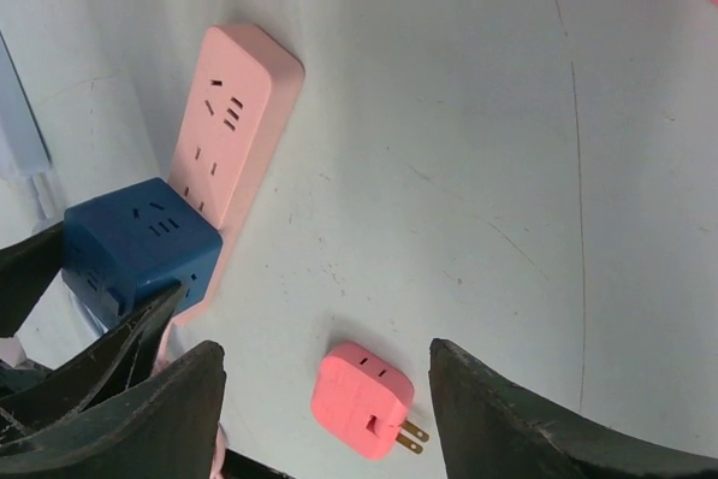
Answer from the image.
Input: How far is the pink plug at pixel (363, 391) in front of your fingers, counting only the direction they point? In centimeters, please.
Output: 6
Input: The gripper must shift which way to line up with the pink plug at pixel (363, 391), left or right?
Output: right
